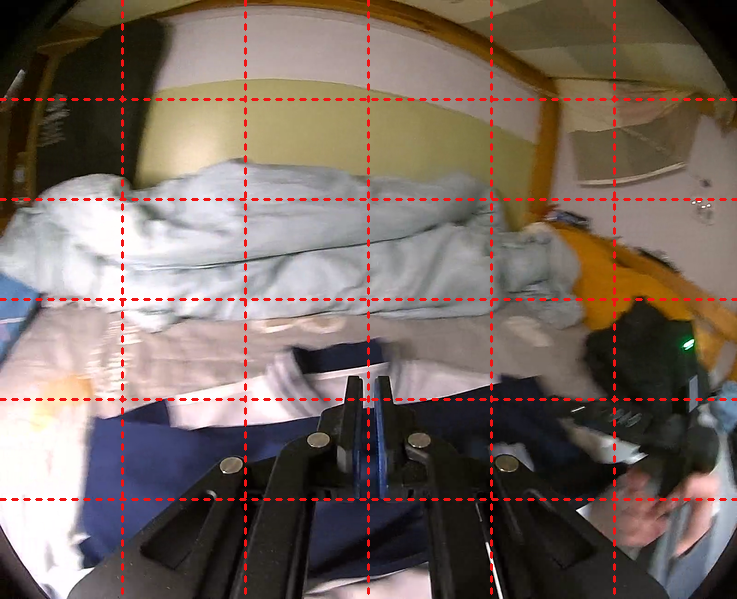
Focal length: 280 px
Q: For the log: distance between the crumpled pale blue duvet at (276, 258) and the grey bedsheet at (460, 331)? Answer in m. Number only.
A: 0.366
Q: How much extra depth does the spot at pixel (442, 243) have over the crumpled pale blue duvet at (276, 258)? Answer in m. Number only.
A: 0.107
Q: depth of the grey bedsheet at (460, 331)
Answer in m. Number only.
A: 0.523
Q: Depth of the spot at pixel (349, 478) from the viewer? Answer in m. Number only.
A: 0.068
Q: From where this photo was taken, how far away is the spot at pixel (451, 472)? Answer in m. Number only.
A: 0.061
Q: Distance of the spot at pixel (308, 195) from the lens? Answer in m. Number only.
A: 0.494
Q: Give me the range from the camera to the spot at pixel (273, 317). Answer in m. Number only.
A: 0.468
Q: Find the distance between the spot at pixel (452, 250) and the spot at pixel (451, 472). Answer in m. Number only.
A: 0.567
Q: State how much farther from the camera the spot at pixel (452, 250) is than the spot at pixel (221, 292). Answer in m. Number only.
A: 0.150
